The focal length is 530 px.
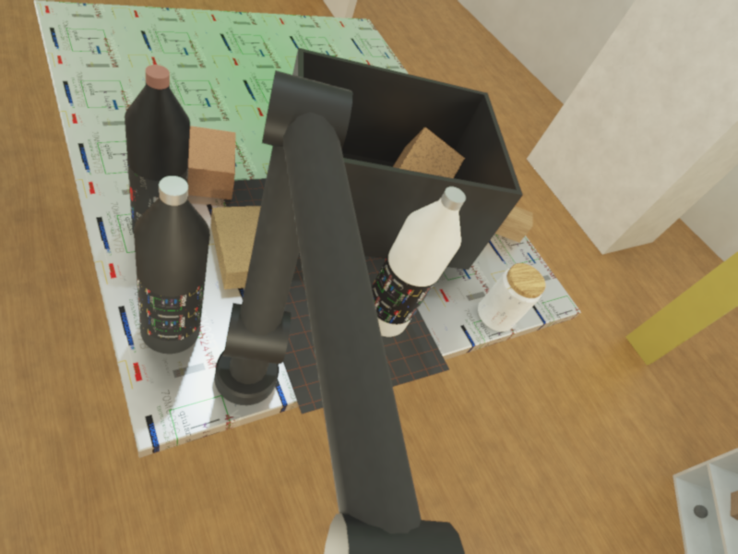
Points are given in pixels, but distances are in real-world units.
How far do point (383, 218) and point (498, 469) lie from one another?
1.138 metres

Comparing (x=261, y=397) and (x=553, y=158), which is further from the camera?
(x=553, y=158)

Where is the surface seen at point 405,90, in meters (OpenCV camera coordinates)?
(0.074, -0.378, 1.080)

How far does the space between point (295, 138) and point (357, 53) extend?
1099 mm

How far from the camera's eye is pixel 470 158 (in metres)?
1.127

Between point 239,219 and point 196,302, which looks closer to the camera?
point 196,302

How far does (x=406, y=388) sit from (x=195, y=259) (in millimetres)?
1273

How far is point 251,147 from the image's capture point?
1125 mm

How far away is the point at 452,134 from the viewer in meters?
1.177

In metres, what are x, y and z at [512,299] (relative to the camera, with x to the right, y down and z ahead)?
(0.255, 0.040, 0.945)

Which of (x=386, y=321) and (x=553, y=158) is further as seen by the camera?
(x=553, y=158)

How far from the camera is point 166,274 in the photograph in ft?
2.126

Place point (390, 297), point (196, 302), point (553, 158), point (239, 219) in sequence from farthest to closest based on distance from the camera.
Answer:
point (553, 158)
point (239, 219)
point (390, 297)
point (196, 302)

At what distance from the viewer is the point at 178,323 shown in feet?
2.434

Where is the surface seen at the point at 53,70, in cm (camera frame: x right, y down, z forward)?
(-64.5, -42.1, 108.6)

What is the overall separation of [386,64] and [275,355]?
107.4cm

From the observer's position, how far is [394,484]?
1.166 ft

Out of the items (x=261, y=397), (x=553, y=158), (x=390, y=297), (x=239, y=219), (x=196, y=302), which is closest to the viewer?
(x=196, y=302)

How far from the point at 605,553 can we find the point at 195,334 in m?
1.538

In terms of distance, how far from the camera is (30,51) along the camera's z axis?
88.10 inches

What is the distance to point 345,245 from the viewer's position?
442mm

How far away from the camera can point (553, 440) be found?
73.17 inches

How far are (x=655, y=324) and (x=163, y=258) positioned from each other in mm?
2073
